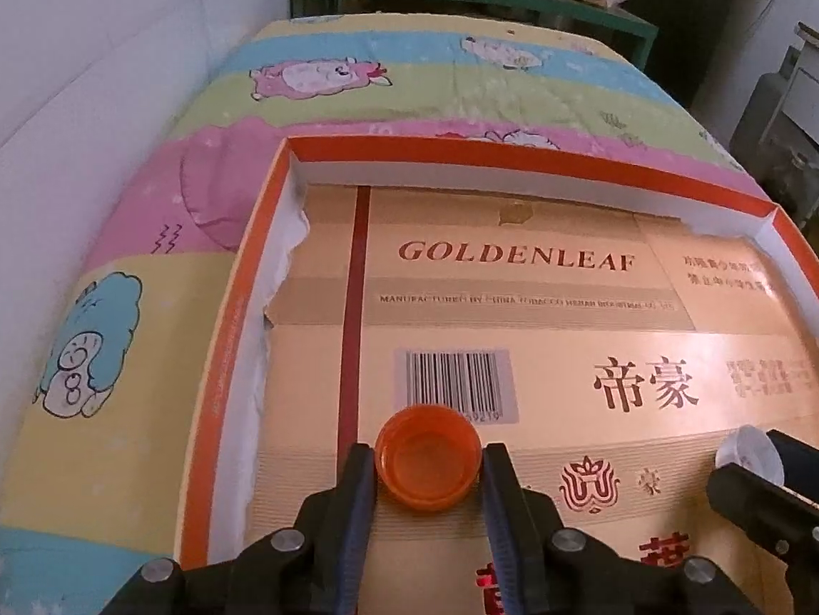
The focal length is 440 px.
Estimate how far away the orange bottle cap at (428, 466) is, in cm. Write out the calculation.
Physical span ≈ 3.2 cm
Edges: (428, 404), (428, 513)
Span in the image = 513 − 404 = 109 px
Depth = focal length × physical span ÷ span in the image = 440 × 3.2 ÷ 109 = 12.9 cm
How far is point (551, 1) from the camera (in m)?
0.692
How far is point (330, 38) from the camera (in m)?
0.384
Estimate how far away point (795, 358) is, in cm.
17.4
